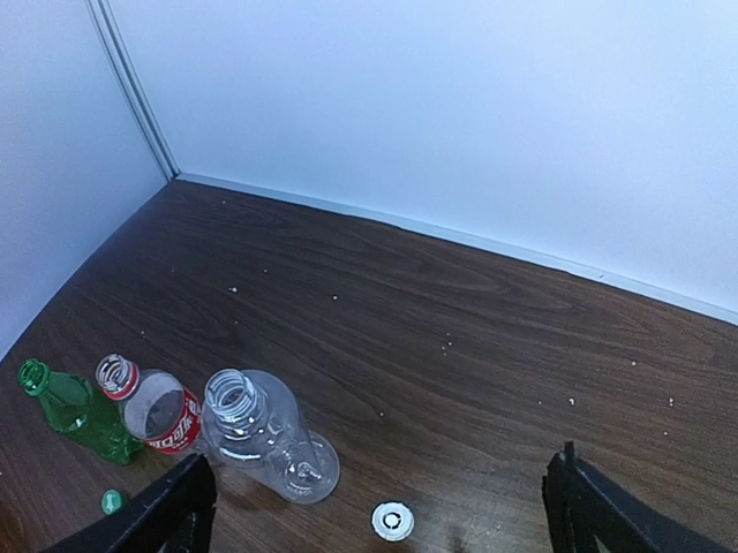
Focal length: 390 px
Could you work out how far sideways the hand has to go to line up with the green bottle seen at x=81, y=414? A rough figure will do.
=> 26 centimeters left.
Give the fingertip-relative position of the green cap seen at x=113, y=500, gripper frame. A rough figure will do.
=> 27 centimeters left; 24 centimeters down; 11 centimeters forward.
Am I, at my fingertips, closer than 10 centimeters to the red label seen at x=186, y=431? (Y/N)
=> N.
Work out how far the gripper fingertips are from the small white cap seen at x=393, y=521. A rough figure will do.
=> About 22 centimeters.
remaining TCP advance to the green bottle seen at x=81, y=414? A rough figure will do.
=> About 13 centimeters.
